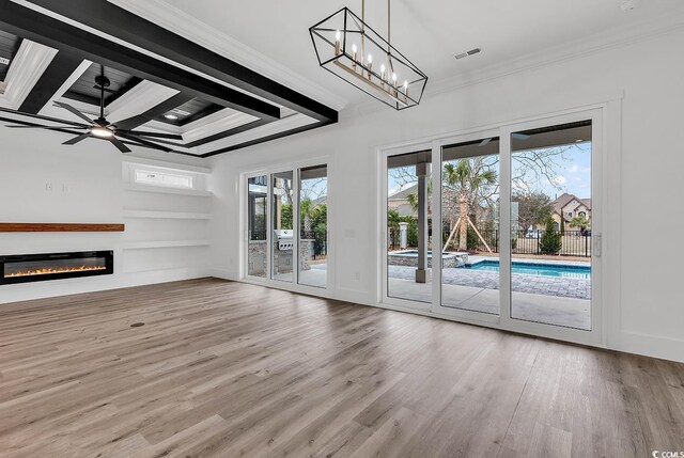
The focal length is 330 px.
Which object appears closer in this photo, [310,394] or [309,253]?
[310,394]

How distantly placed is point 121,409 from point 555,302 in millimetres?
4659

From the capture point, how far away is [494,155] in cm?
401

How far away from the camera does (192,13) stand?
2943mm

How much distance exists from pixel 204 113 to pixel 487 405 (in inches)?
235

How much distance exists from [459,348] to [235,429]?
7.16 ft

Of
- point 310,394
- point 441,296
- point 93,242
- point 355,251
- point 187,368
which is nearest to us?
point 310,394

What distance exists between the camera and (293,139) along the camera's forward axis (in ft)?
19.7

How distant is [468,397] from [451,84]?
141 inches

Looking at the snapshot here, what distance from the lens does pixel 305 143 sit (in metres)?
5.84

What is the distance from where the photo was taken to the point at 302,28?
3.18 metres

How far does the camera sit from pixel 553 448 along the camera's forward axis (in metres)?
1.75

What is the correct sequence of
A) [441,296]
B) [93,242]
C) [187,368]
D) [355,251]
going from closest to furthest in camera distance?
[187,368] < [441,296] < [355,251] < [93,242]

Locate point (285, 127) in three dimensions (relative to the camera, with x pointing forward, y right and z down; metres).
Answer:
(5.76, -0.99, -1.79)

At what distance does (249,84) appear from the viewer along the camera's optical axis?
387 centimetres

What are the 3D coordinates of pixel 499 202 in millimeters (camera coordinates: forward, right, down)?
(3854, 1864, -316)

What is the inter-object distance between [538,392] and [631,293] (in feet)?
5.38

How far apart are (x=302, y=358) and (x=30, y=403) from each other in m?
1.91

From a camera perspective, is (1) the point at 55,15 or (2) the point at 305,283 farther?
(2) the point at 305,283

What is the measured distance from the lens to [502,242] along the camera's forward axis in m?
3.80

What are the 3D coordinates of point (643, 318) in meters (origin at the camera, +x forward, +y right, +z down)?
(3.05, 2.82, 0.84)

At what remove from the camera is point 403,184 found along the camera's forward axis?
16.1 feet

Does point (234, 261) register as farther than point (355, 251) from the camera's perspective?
Yes
